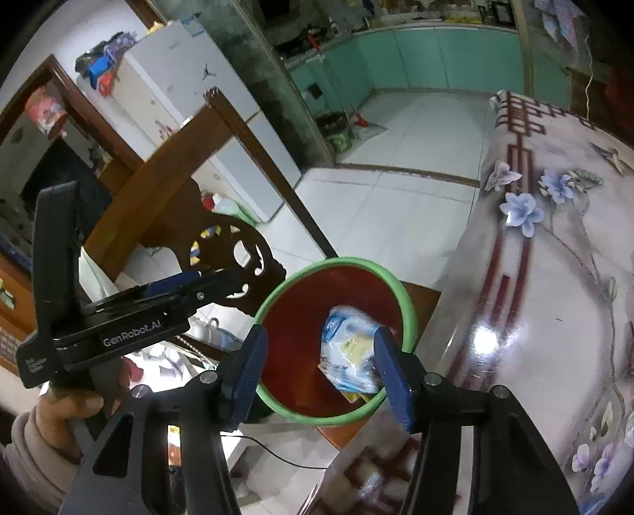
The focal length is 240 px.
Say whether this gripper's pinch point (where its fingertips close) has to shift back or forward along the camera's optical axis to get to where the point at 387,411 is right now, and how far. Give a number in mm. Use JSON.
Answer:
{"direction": "forward", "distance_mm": 57}

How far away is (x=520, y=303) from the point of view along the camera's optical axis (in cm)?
16.4

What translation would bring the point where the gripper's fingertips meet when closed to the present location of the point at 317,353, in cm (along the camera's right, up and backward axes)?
(-0.2, -14.3, -36.5)

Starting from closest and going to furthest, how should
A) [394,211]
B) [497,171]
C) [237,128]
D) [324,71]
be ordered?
[497,171] < [237,128] < [394,211] < [324,71]

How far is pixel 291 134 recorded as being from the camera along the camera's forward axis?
1.55 m

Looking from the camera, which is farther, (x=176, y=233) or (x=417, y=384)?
(x=176, y=233)

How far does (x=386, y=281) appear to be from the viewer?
0.31m

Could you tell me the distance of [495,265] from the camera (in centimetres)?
19.2

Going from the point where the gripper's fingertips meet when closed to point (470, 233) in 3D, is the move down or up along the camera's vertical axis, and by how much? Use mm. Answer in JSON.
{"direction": "up", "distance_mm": 76}

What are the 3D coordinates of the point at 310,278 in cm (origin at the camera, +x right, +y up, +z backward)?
(-1.3, -1.8, -40.5)

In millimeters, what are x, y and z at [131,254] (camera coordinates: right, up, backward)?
(-307, 22, -318)

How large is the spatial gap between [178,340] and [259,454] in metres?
0.89

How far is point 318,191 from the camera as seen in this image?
5.184 feet

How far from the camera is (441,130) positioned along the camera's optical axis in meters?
1.42

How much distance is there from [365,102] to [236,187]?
5.591 feet

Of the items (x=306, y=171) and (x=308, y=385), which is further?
(x=306, y=171)

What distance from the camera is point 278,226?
1.56m

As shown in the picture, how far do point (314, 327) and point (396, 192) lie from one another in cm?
107.9

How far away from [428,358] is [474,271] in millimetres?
95

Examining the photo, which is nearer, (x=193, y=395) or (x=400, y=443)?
(x=193, y=395)

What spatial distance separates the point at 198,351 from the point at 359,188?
4.263 feet

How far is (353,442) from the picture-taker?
7.31 inches

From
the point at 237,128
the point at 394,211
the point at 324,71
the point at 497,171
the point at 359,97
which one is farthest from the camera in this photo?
the point at 359,97

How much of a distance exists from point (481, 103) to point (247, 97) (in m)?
1.93

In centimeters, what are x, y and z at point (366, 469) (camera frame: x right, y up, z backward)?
(4.1, -17.2, -15.2)

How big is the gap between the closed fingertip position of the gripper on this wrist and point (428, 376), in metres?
0.07

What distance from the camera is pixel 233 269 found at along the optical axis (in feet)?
1.47
